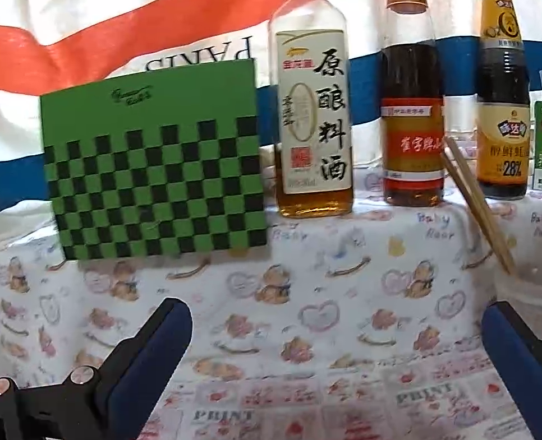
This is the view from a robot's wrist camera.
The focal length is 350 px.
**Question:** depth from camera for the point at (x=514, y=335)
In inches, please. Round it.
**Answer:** 3 inches

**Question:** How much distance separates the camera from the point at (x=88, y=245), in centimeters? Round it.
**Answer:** 25 centimeters

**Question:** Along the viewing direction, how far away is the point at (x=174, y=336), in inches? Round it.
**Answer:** 4 inches

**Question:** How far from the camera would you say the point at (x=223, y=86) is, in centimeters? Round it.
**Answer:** 21 centimeters

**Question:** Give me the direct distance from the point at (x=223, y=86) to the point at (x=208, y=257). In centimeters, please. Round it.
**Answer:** 13 centimeters

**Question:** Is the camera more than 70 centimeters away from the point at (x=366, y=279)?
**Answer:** No

